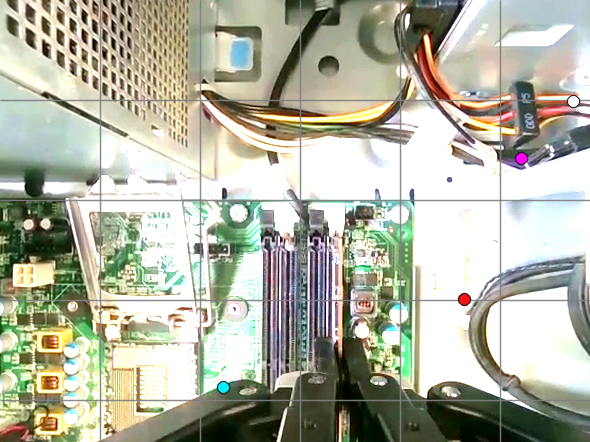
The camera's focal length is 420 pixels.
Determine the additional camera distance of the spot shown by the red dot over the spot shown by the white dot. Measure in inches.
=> 1.2
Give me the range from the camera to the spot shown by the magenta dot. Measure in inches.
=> 6.5
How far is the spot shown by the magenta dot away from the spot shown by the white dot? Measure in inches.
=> 1.3
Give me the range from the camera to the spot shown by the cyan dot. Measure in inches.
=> 4.3
